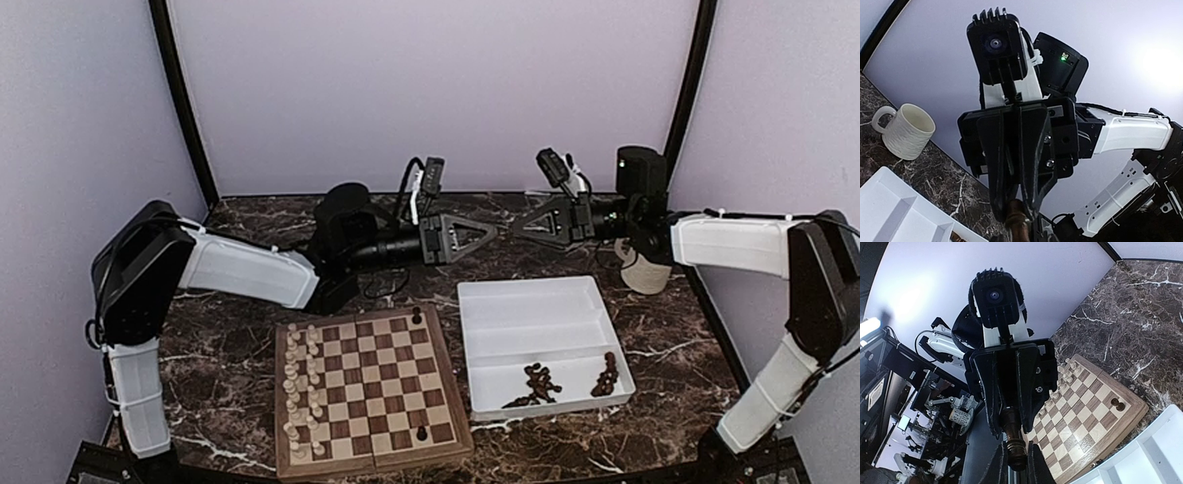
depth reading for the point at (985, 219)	48.1 cm
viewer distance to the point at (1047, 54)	23.4 cm
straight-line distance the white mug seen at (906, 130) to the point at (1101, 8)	59.0 cm
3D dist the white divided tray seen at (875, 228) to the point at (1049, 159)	28.2 cm
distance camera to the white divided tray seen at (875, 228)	25.0 cm
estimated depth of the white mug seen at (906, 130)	39.9 cm
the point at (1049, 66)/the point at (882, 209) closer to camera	the point at (1049, 66)
